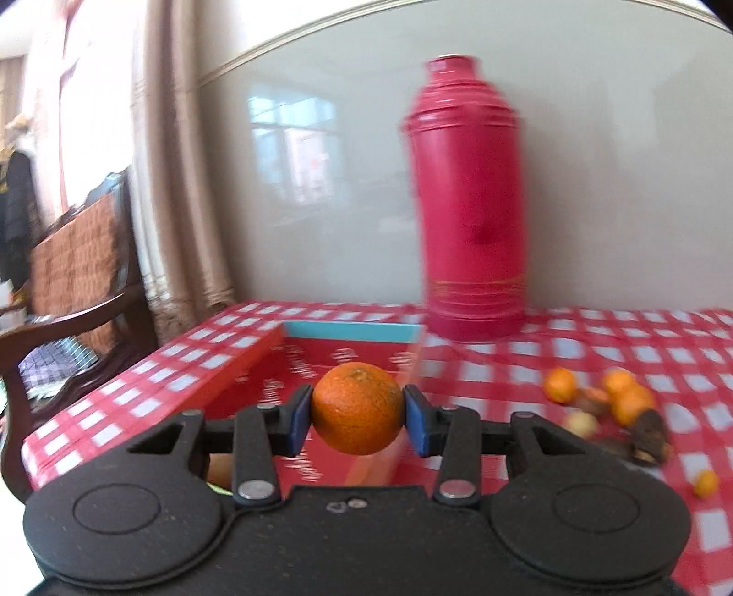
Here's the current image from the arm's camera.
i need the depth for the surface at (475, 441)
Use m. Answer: ~0.073m.
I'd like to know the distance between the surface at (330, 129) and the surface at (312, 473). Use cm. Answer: ~52.8cm.
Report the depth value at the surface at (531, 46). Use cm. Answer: ~34.3cm.
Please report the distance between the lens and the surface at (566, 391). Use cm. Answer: ~25.1cm.
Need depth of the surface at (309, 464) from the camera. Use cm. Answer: ~24.7cm.
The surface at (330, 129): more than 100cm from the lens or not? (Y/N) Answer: N.
